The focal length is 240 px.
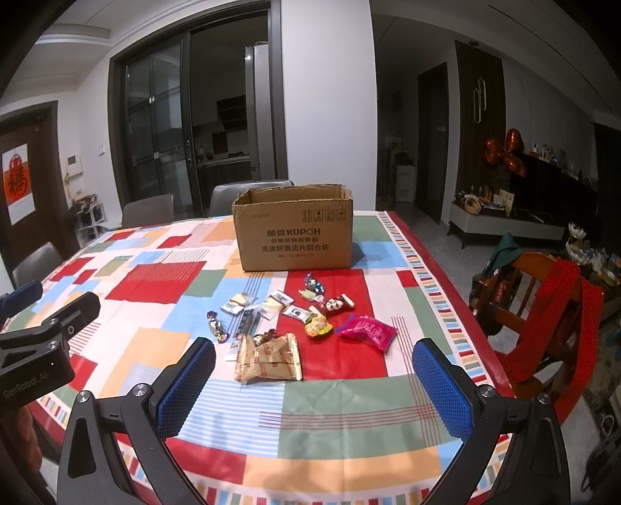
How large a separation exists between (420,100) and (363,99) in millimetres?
2257

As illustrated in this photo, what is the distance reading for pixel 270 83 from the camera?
123.1cm

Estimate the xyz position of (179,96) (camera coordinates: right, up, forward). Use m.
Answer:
(-1.026, 1.302, 1.257)

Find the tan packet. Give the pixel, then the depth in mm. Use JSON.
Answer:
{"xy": [270, 357], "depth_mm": 279}

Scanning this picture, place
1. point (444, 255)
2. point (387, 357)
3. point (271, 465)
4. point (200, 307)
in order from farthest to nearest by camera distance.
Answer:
point (444, 255)
point (200, 307)
point (387, 357)
point (271, 465)

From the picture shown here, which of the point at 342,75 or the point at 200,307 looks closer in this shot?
the point at 200,307

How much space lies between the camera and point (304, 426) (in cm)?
22.6

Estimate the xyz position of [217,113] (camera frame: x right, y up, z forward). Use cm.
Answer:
(-151.3, 242.4, 297.2)

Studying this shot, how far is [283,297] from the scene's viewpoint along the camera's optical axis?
0.422m

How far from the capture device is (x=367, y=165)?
1.471 meters

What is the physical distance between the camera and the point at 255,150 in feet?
5.449

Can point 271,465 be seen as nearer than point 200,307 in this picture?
Yes

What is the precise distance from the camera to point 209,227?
79.1 centimetres

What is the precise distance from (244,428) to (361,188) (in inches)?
61.87

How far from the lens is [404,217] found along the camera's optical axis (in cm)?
292.6

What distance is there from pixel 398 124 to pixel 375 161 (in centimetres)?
256.7

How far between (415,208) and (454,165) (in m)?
1.120

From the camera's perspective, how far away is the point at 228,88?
2.743 metres
